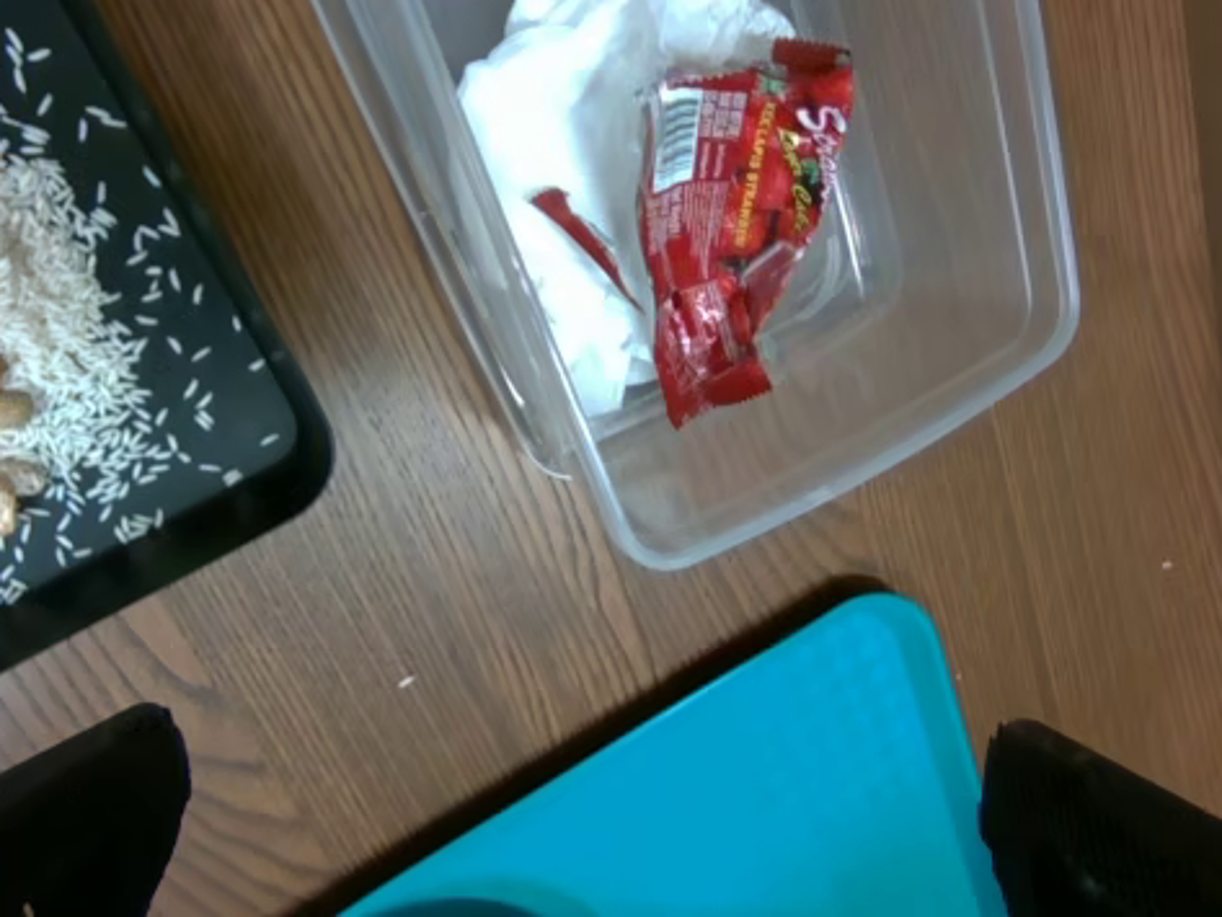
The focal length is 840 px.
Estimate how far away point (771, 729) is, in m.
0.413
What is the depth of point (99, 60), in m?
0.256
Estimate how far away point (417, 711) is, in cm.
34.6
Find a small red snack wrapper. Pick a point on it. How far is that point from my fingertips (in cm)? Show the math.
Where the fingertips would meet: pixel (580, 752), depth ≈ 9.5 cm
Small red snack wrapper: pixel (747, 127), depth ≈ 26.7 cm
Forward = object depth − fingertip depth = 26.7 − 9.5 = 17.2 cm
Right of the fingertips ≈ 5.2 cm
Down from the fingertips ≈ -13.8 cm
Total distance = √(forward² + right² + down²) = √(17.2² + 5.2² + (-13.8)²) = 22.7 cm
